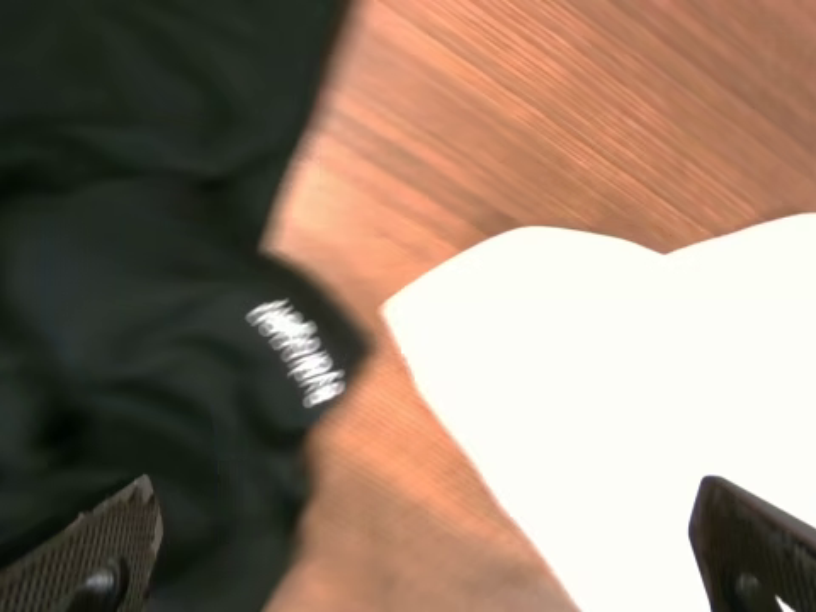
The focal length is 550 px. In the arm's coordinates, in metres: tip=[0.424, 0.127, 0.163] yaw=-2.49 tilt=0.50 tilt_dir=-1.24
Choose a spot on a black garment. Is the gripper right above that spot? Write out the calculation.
Black garment: pixel (94, 119)
Where the gripper would land: (364, 381)
Offset right in the image ~ -0.117 m
Offset up in the image ~ 0.113 m
Image right, in the arm's axes = (cos(yaw), sin(yaw)) = (cos(-2.49), sin(-2.49)) = (-0.795, -0.606)
Image up, in the arm's axes = (-sin(yaw), cos(yaw)) = (0.606, -0.795)
Move = offset right * image right + offset up * image up = -0.117 * (-0.795, -0.606) + 0.113 * (0.606, -0.795) = (0.161, -0.019) m
Target = tip + move = (0.424, 0.127) + (0.161, -0.019) = (0.585, 0.108) m
Length of the move = sqrt(0.161**2 + (-0.019)**2) = 0.162 m
Lined up (within 0.02 m)? 0.162 >= 0.02, so no
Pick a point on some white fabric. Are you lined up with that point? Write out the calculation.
White fabric: pixel (607, 356)
Where the gripper would land: (364, 381)
Offset right in the image ~ 0.128 m
Offset up in the image ~ 0.012 m
Image right, in the arm's axes = (cos(yaw), sin(yaw)) = (cos(-2.49), sin(-2.49)) = (-0.795, -0.606)
Image up, in the arm's axes = (-sin(yaw), cos(yaw)) = (0.606, -0.795)
Move = offset right * image right + offset up * image up = 0.128 * (-0.795, -0.606) + 0.012 * (0.606, -0.795) = (-0.094, -0.087) m
Target = tip + move = (0.424, 0.127) + (-0.094, -0.087) = (0.330, 0.040) m
Length of the move = sqrt((-0.094)**2 + (-0.087)**2) = 0.128 m
Lined up (within 0.02 m)? 0.128 >= 0.02, so no
